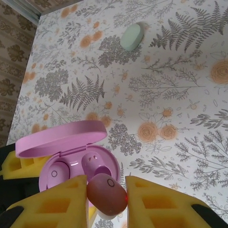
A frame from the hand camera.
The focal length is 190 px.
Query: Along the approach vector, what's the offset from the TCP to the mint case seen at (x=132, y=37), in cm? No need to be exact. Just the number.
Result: 38
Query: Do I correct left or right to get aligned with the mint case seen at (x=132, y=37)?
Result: right
